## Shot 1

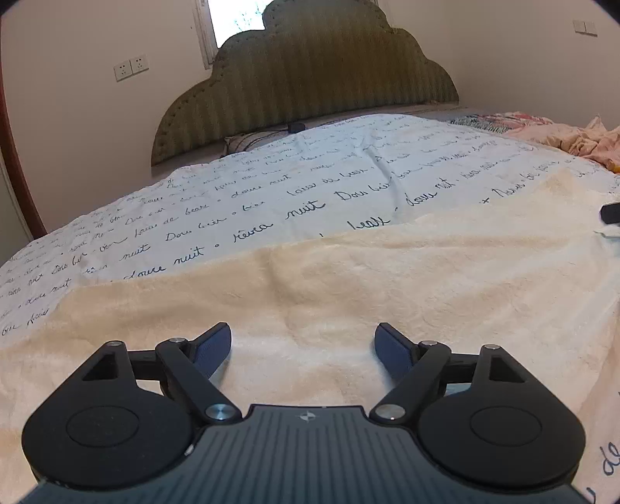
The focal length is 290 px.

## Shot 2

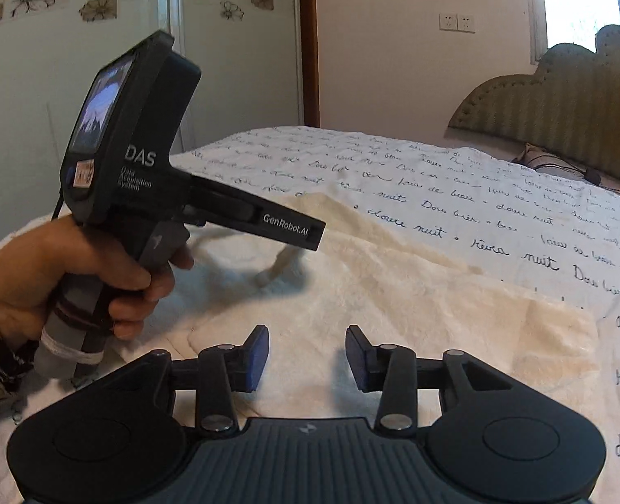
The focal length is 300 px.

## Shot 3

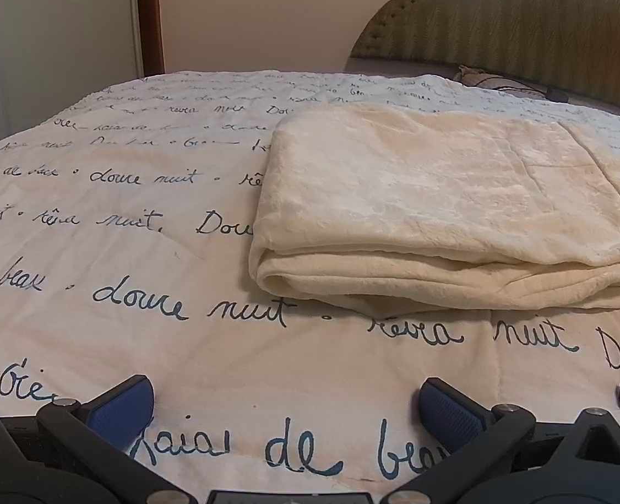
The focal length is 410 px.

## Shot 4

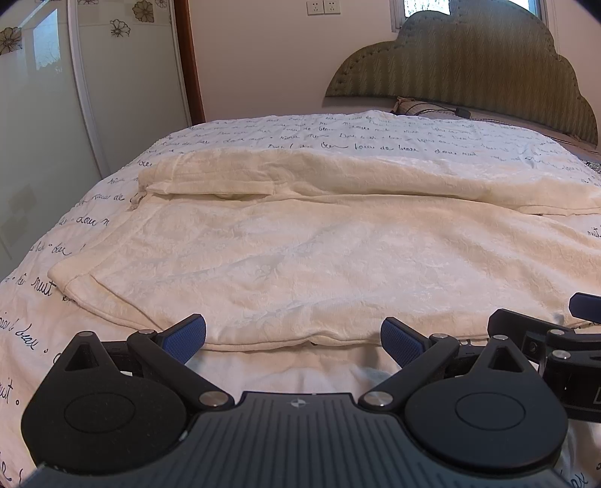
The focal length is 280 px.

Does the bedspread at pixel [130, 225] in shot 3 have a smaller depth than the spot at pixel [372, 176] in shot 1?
Yep.

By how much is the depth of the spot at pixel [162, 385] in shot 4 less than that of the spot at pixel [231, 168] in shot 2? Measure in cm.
46.3 centimeters.

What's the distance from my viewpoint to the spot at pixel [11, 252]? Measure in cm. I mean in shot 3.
20.1 centimeters.

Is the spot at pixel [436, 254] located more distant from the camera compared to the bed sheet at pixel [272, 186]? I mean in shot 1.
Nope.

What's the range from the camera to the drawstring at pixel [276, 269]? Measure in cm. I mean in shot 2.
22.0 centimeters.

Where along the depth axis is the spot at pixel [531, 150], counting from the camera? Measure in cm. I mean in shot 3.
28.0 centimeters.

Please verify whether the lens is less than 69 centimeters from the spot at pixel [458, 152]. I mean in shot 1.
Yep.

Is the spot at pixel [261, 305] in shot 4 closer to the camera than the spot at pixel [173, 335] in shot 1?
Nope.

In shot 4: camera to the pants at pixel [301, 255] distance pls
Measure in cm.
25.2 centimeters.

